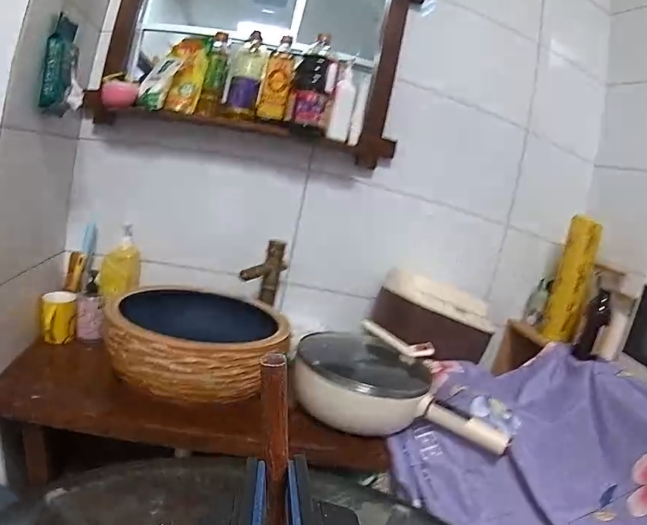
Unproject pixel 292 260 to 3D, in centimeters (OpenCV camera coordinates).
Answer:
(-8.1, -0.6, 117.7)

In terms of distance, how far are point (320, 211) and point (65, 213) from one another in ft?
2.143

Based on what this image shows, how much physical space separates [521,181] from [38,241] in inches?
50.68

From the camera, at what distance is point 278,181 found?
1134mm

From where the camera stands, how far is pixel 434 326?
3.286 ft

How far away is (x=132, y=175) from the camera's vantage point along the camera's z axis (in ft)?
3.484

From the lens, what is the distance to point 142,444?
756 millimetres

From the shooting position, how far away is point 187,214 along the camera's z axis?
1.107 meters

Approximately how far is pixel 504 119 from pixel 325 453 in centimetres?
103.2

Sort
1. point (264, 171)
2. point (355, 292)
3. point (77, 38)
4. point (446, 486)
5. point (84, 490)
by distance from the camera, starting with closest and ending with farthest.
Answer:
point (84, 490)
point (446, 486)
point (77, 38)
point (264, 171)
point (355, 292)

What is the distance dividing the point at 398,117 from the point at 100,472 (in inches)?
41.55

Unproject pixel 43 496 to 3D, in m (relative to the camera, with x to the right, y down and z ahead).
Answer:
(-0.372, 0.297, 0.458)

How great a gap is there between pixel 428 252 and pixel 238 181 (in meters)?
0.543

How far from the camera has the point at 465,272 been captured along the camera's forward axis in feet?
4.181

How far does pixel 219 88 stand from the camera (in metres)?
0.995

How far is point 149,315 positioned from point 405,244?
26.97 inches

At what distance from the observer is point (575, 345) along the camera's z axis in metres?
1.036

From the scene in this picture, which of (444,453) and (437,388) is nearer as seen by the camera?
(444,453)

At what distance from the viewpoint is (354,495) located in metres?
0.645

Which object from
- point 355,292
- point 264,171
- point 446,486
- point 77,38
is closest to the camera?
point 446,486

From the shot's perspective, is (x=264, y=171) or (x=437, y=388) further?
(x=264, y=171)

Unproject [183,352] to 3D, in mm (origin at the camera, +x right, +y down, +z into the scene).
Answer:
(-233, 147, 720)

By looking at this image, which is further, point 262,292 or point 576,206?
point 576,206
